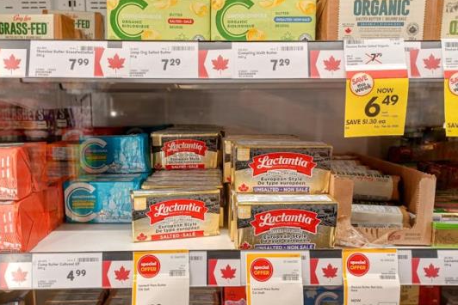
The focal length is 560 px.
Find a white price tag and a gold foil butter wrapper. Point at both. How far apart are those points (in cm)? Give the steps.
White price tag: pixel (159, 295), depth ≈ 60.3 cm
Gold foil butter wrapper: pixel (285, 222), depth ≈ 62.6 cm
Difference across the image ≈ 16.0 cm
Depth difference = 62.6 - 60.3 = 2.3 cm
Distance = √(difference across the image² + depth difference²) = √(16.0² + 2.3²) = 16.2 cm
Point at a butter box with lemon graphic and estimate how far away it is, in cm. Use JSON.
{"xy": [263, 18], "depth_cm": 65.8}
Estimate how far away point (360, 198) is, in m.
0.742
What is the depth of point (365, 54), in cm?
59.6
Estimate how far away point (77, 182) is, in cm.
73.8
